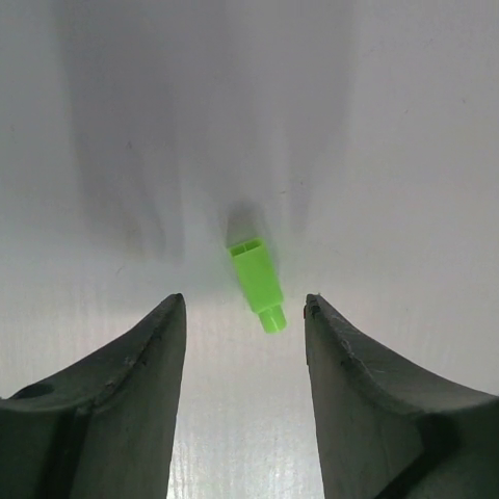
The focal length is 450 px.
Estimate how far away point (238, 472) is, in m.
0.195
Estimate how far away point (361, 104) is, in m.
0.158
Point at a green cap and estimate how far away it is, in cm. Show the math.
Pixel: (252, 260)
Edge pixels: (244, 292), (278, 280)
Apparent span = √((278 - 244)² + (292 - 280)²) = 36 px
Actual span ≈ 1.3 cm
Depth = focal length × actual span / apparent span = 450 × 1.3 / 36 = 16.2 cm
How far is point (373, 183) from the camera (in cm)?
16.7
